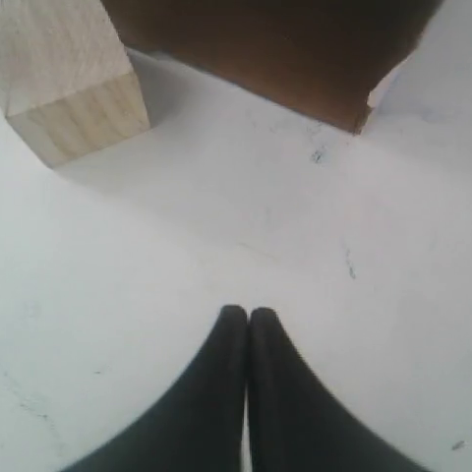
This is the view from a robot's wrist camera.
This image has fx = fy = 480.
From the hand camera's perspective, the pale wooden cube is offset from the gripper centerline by 57 mm up.
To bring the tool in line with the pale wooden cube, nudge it left.
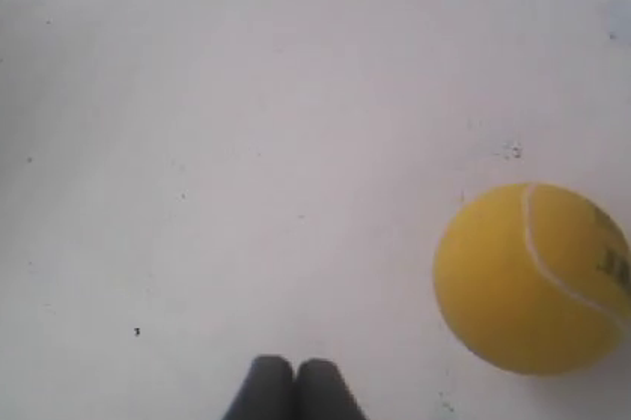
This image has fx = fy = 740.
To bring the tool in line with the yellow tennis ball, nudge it right.
